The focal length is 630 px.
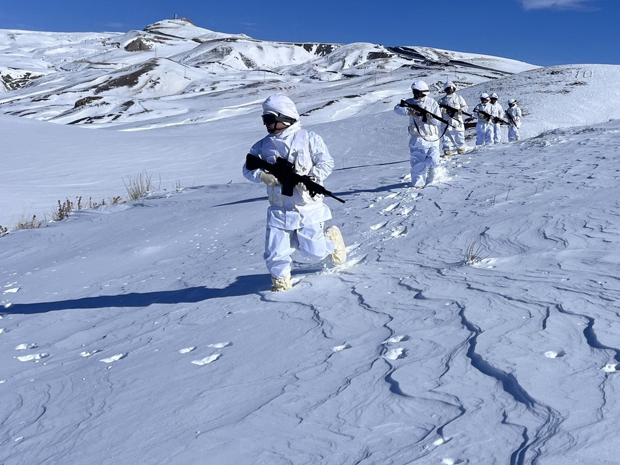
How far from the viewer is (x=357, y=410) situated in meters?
2.51

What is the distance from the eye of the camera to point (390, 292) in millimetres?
4277

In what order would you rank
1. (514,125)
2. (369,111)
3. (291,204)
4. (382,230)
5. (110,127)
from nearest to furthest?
1. (291,204)
2. (382,230)
3. (514,125)
4. (369,111)
5. (110,127)

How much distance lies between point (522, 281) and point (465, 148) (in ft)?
32.6

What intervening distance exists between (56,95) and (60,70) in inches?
1103

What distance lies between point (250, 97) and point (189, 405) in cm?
4297

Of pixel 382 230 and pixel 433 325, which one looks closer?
pixel 433 325

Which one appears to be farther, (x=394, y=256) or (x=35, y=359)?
(x=394, y=256)

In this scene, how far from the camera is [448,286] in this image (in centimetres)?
418

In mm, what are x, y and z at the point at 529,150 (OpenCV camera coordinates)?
(4043, -1513, 11596)

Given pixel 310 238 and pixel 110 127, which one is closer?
pixel 310 238

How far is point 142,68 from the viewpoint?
201 feet

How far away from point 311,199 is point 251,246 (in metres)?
2.35

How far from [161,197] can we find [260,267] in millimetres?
6646

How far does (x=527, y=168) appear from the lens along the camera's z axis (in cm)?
965

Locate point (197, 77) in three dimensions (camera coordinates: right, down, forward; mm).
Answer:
(-10651, -14767, 60325)

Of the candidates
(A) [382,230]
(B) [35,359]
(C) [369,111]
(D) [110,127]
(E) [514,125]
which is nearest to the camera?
(B) [35,359]

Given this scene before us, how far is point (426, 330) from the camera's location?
131 inches

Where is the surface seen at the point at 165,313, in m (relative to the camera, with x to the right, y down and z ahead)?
(-1.08, 0.60, 4.72)

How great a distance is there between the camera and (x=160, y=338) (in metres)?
4.07

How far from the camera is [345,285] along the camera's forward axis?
4.68 metres

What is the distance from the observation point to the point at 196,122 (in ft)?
111

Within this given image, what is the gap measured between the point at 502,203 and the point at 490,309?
167 inches
